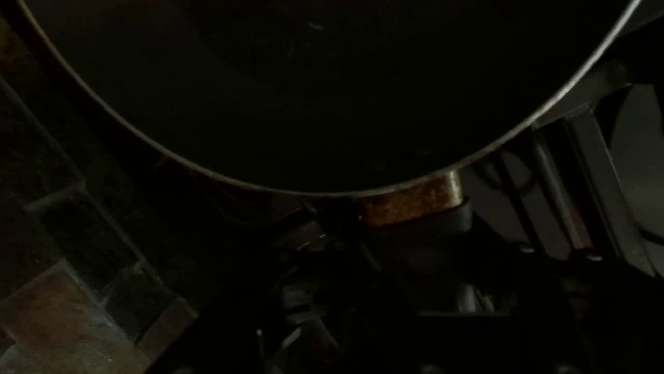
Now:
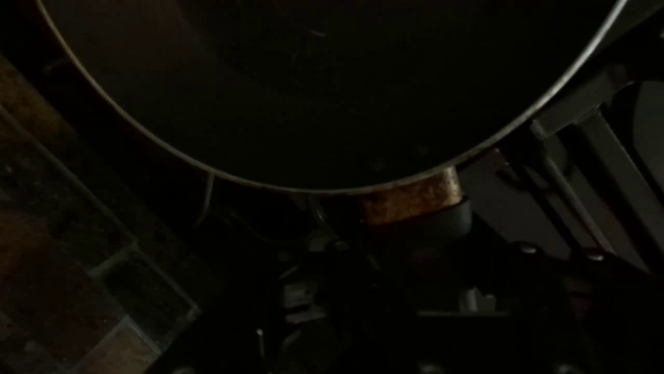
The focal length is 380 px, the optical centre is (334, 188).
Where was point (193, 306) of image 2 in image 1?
[140, 259]
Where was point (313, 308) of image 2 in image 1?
on the gripper
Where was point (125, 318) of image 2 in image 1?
[62, 261]
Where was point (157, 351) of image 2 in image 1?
[95, 302]
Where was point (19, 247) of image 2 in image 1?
out of view
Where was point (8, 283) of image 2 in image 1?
out of view
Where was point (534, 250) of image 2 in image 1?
on the gripper
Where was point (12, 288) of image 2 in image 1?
out of view
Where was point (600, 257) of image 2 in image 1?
on the gripper
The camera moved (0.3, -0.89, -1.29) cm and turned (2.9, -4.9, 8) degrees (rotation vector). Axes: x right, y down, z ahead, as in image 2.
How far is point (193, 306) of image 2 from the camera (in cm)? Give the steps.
In image 1: (140, 259)
Lens distortion: small
Corrected for the turn = (140, 259) rotated by (-2.9, 4.9, -8) degrees = (190, 300)
Disparity in y = 300 − 306 = -6 px, too small to triangulate
Depth ≈ 29.2 cm
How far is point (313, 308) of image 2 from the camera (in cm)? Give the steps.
In image 1: it moves with the camera, so can't triangulate
Depth ≈ 12.0 cm
